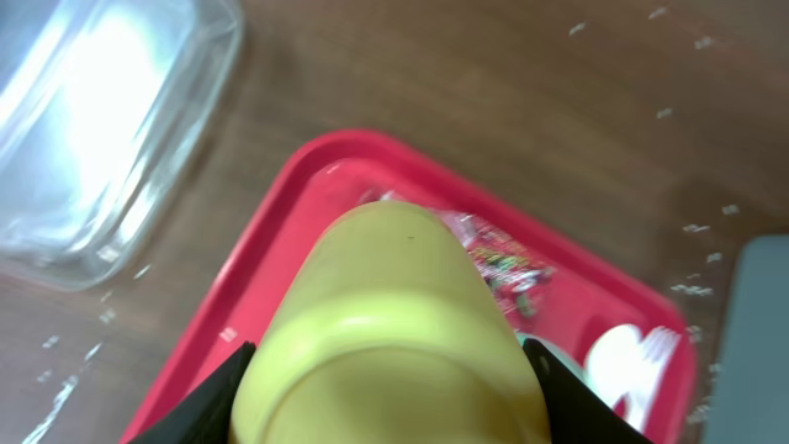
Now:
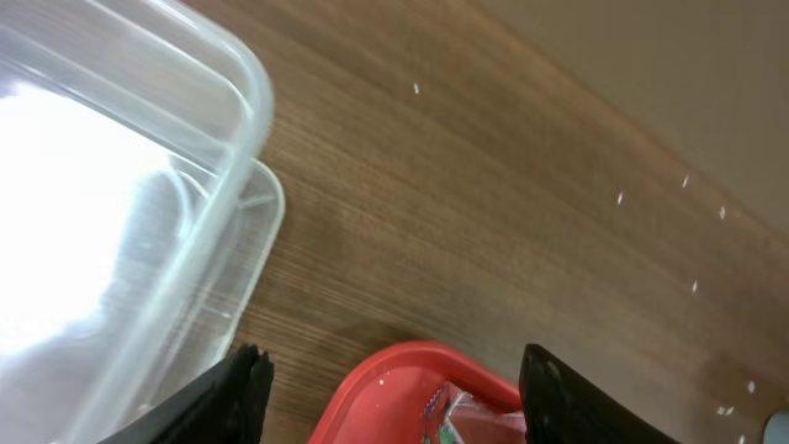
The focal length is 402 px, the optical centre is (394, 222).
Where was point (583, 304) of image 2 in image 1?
[537, 123]
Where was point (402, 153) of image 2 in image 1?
out of view
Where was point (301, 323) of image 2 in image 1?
[266, 124]
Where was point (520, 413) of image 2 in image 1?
[465, 204]
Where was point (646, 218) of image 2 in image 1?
[611, 48]
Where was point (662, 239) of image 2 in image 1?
[630, 69]
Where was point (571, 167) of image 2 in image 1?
out of view
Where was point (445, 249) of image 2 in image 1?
[394, 70]
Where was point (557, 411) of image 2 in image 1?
on the gripper
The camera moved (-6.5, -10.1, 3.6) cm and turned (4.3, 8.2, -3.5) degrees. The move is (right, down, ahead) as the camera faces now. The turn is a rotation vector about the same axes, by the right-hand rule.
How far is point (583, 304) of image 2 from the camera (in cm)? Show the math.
Match in image 1: (537, 123)
Lens distortion: small
Corrected for the turn = (537, 123) rotated by (-4.3, -8.2, 3.5) degrees = (478, 164)
Shift in y = 164 - 304 = -140 px
Pixels from centre = 164 - 222 = -58 px
Depth = (focal length * move down - pixels from centre * move ahead) / shift = (402 * (-10.1) - (-58) * 3.6) / (-140) = (-4060.2 - (-208.8)) / (-140) = -3851.4 / (-140) = 27.5 cm
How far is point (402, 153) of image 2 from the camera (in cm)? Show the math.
Match in image 1: out of view, so can't triangulate
Depth by eye: about 24.6 cm
